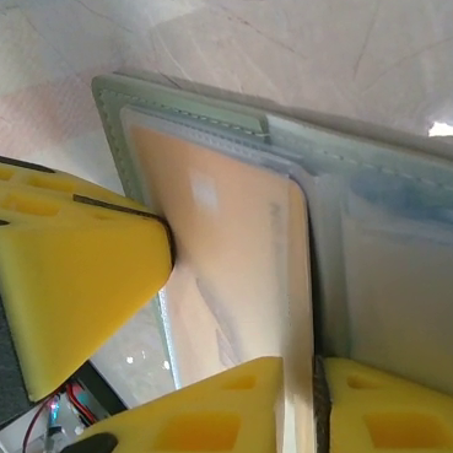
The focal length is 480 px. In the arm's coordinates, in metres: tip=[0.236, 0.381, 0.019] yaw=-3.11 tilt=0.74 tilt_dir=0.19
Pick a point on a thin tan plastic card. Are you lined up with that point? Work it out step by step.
Thin tan plastic card: at (220, 235)
Where the gripper would land if lowered straight down: (301, 381)
Offset right in the image ≈ -0.024 m
Offset up in the image ≈ 0.021 m
Image right, in the arm's axes = (cos(yaw), sin(yaw)) = (cos(-3.11), sin(-3.11)) = (-1.000, -0.032)
Image up, in the arm's axes = (-sin(yaw), cos(yaw)) = (0.032, -1.000)
Move = offset right × image right + offset up × image up = -0.024 × (-1.000, -0.032) + 0.021 × (0.032, -1.000) = (0.025, -0.020) m
New position = tip + move = (0.236, 0.381) + (0.025, -0.020) = (0.261, 0.361) m
Distance to move = √(0.025² + (-0.020)²) = 0.032 m
Lined up (within 0.02 m)? 0.032 ≥ 0.02, so no
